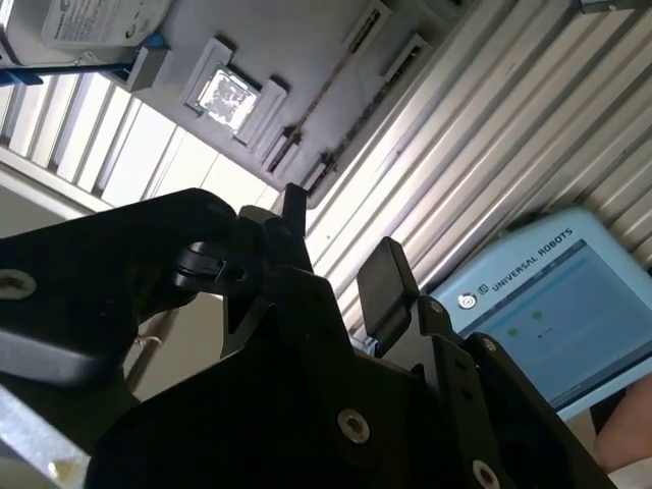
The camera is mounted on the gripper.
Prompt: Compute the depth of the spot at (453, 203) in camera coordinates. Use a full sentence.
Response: The depth at the spot at (453, 203) is 35.6 cm.

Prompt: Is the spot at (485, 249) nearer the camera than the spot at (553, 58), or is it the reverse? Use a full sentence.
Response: Weighing the spot at (485, 249) against the spot at (553, 58) for camera distance, the nearer is the spot at (553, 58).

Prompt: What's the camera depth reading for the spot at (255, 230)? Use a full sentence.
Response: Relative to the camera, the spot at (255, 230) sits at a depth of 11.1 cm.

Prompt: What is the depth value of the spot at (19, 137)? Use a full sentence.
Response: In this image, the depth of the spot at (19, 137) is roughly 33.4 cm.

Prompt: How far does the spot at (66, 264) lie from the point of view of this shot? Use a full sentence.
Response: Looking through the camera, the spot at (66, 264) is about 7.2 cm away.

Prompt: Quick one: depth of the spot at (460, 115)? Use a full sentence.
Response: The distance between the lens and the spot at (460, 115) is 32.1 cm.

